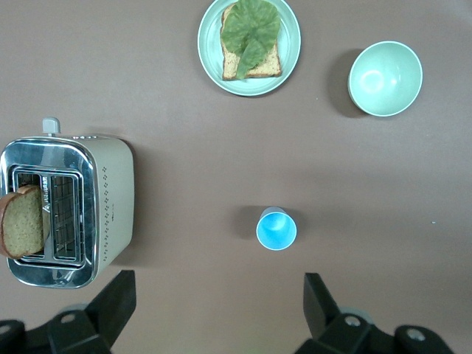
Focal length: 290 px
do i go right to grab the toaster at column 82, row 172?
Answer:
No.
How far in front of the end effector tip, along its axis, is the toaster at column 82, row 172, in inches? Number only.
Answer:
11.0
